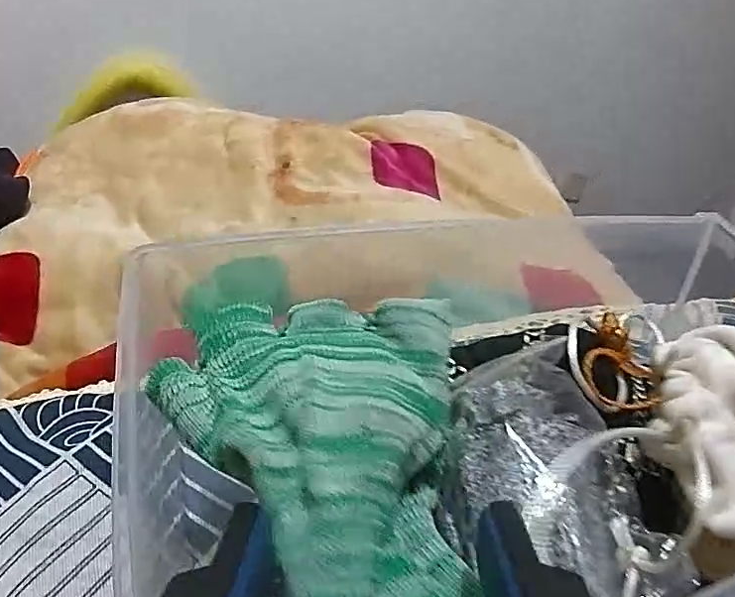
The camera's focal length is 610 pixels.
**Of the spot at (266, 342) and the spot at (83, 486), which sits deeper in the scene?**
the spot at (83, 486)

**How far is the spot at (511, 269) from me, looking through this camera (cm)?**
24.0cm

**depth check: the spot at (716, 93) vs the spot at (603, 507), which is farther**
the spot at (716, 93)

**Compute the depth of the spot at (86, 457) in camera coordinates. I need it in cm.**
21.1cm

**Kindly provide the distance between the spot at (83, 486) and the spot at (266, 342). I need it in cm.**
10.7cm

